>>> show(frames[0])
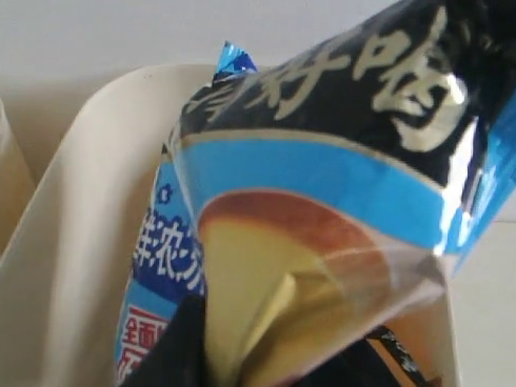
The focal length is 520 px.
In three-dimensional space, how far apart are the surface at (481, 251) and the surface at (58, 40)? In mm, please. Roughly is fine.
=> 311 mm
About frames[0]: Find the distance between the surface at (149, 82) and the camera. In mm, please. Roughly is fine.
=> 294 mm
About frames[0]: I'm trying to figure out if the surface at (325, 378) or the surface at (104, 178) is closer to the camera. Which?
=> the surface at (325, 378)
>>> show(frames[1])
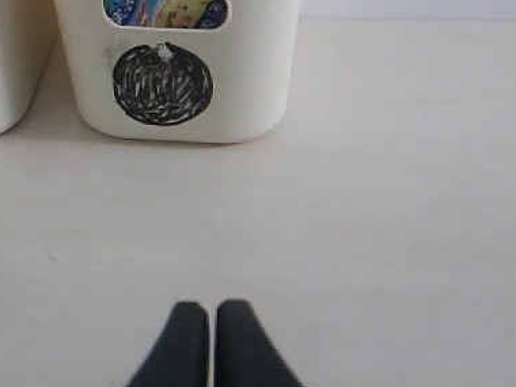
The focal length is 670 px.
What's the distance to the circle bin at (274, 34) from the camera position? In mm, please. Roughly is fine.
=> 432 mm
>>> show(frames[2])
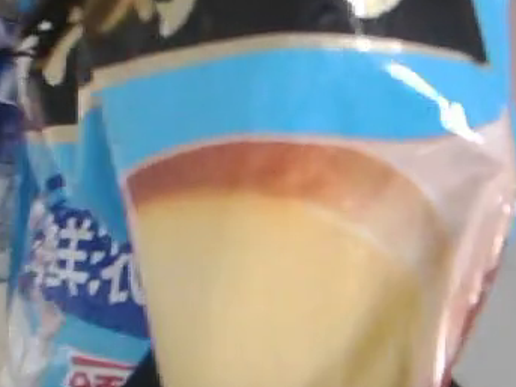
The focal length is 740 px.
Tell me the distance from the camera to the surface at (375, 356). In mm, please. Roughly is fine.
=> 72 mm
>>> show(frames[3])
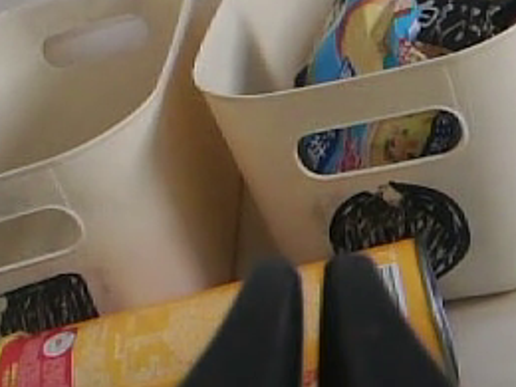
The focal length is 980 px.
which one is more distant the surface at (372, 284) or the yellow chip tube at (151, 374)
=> the yellow chip tube at (151, 374)
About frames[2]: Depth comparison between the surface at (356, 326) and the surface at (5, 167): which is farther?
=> the surface at (5, 167)
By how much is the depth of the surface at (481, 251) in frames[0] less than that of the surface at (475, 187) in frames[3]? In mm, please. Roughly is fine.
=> 83 mm
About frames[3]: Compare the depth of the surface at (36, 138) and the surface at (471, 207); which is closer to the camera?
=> the surface at (471, 207)
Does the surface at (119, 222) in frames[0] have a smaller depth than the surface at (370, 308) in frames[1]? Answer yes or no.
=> yes
